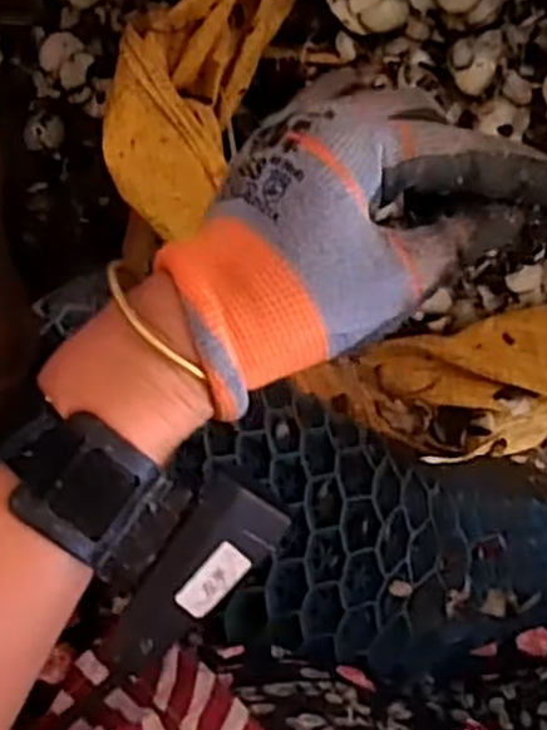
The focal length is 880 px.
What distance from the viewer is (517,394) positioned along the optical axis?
0.509 m

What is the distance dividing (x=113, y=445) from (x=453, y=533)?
8.65 inches

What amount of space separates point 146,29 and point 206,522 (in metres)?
0.298

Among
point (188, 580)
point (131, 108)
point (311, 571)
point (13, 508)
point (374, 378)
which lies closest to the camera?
point (13, 508)

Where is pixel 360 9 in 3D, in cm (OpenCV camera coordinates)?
(4.7, -19.1, 46.4)

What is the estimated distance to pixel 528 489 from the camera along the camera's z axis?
507 millimetres

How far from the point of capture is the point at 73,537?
24.9cm

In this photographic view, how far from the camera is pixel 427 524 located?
41.5cm

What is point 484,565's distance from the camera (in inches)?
16.89

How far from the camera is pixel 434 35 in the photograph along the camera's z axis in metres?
0.466

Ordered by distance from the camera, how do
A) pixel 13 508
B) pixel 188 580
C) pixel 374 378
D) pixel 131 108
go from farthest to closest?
pixel 374 378 > pixel 131 108 > pixel 188 580 > pixel 13 508

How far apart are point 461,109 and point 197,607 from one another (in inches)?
12.21

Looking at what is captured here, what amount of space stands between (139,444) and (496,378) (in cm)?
29.8

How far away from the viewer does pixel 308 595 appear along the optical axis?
0.395 metres

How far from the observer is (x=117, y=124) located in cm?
45.1

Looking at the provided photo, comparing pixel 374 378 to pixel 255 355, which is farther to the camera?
pixel 374 378

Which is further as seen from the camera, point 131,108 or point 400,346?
point 400,346

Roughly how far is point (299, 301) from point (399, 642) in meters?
0.213

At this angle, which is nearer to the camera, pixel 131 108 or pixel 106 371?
pixel 106 371

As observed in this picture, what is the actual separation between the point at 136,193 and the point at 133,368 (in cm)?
21.4

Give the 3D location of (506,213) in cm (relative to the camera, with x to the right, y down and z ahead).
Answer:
(7.6, -5.0, 28.9)

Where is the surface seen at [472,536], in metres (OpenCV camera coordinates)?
(0.093, 0.080, 0.427)

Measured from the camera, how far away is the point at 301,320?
0.256m
